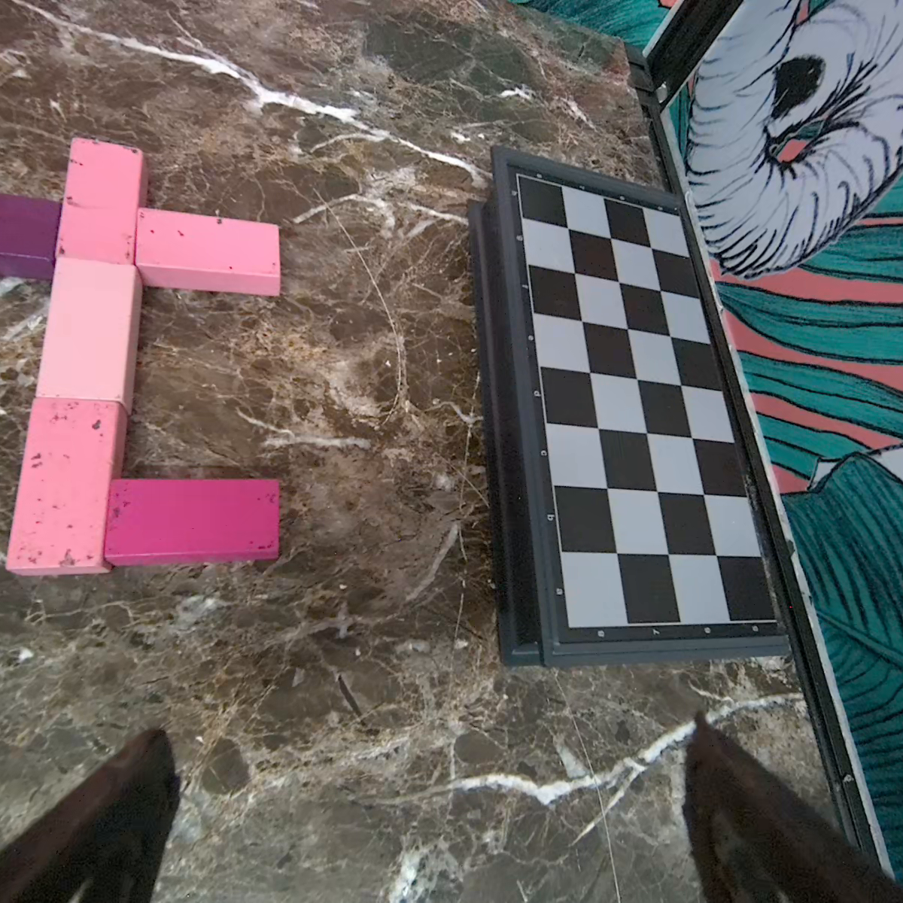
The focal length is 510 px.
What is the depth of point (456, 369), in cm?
27.1
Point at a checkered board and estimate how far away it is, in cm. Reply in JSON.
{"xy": [646, 540], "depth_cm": 22.8}
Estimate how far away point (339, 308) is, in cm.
25.9
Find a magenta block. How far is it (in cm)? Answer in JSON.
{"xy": [174, 521], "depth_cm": 19.2}
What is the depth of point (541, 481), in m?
0.22
